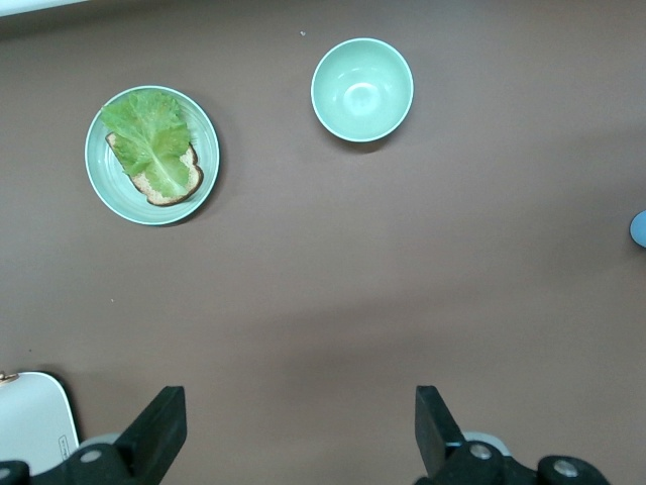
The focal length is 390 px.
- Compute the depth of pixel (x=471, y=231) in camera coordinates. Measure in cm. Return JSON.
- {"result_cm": 57.4}
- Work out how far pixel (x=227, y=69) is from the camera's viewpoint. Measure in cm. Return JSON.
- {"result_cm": 57.5}
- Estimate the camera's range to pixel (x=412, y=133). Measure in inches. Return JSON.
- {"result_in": 22.4}
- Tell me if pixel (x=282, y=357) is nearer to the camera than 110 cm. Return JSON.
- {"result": true}
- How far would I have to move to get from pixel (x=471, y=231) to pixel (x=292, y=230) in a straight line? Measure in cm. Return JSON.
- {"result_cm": 26.5}
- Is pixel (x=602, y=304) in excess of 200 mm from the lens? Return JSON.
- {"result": true}
